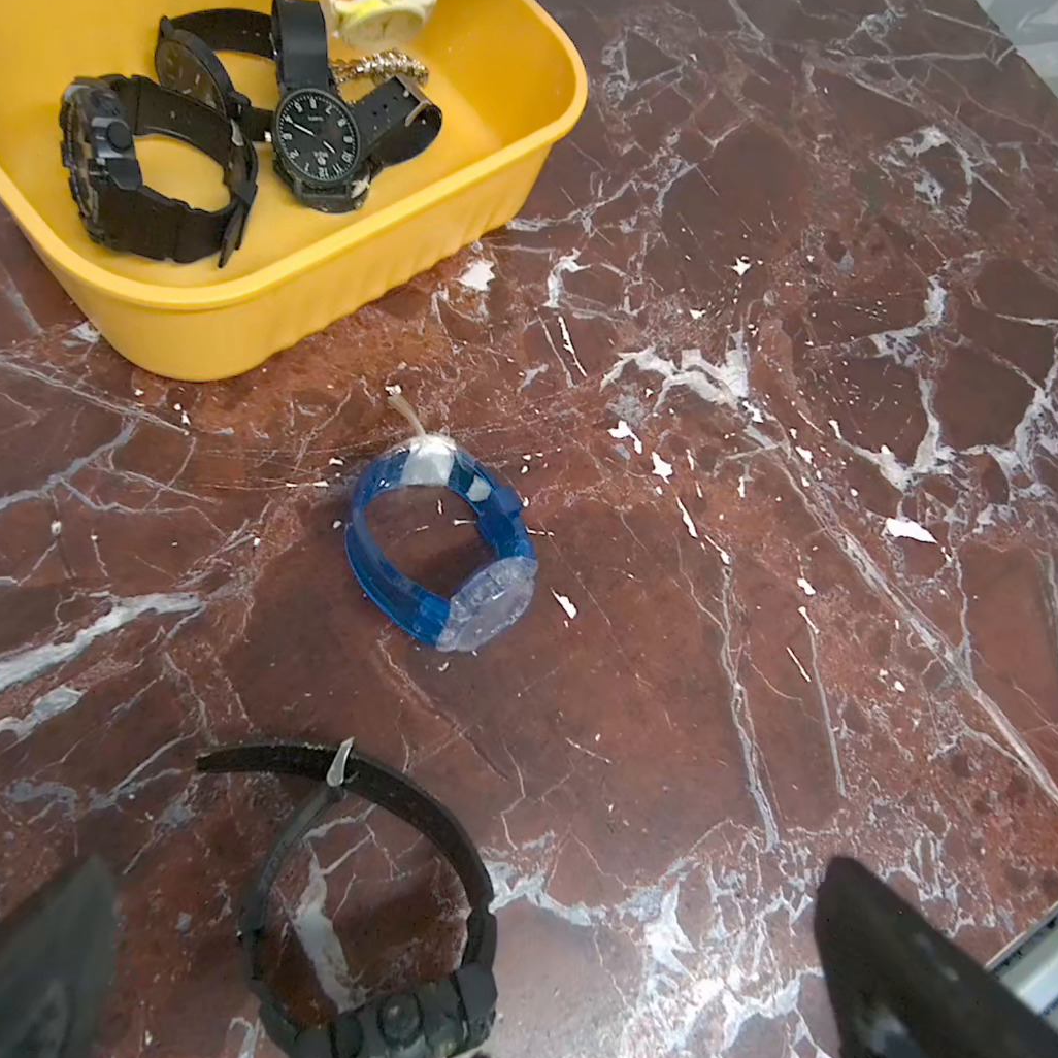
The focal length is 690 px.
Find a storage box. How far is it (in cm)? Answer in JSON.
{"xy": [37, 18], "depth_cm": 27.1}
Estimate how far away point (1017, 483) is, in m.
0.38
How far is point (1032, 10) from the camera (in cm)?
61.1
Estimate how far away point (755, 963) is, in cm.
24.6
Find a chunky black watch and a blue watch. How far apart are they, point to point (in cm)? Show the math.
Chunky black watch: at (113, 108), depth ≈ 25.4 cm
Blue watch: at (464, 620), depth ≈ 23.4 cm
Difference in the image plane ≈ 21.5 cm
Depth difference = 25.4 − 23.4 = 2.0 cm
Straight-line distance = √(difference in the image plane² + depth difference²) = √(21.5² + 2.0²) = 21.6 cm
